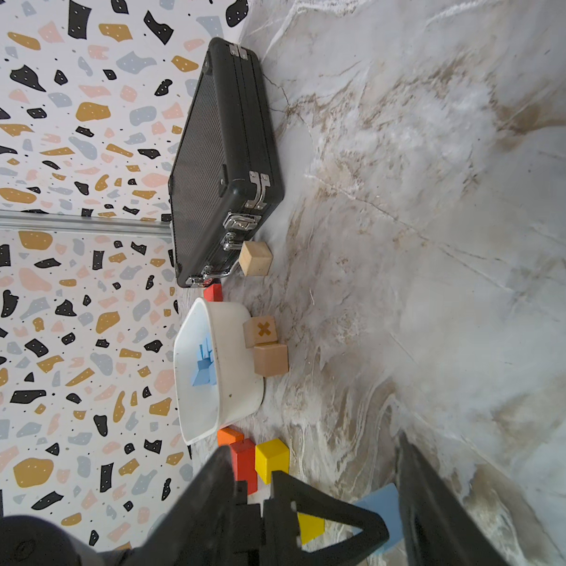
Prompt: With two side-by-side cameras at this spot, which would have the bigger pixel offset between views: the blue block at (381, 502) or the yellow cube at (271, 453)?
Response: the blue block

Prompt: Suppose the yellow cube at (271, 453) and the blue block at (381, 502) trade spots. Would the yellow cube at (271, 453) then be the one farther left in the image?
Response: no

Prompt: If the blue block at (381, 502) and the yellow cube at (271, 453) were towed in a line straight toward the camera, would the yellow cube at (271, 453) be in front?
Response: no

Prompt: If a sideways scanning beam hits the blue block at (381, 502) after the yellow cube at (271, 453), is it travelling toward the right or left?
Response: right

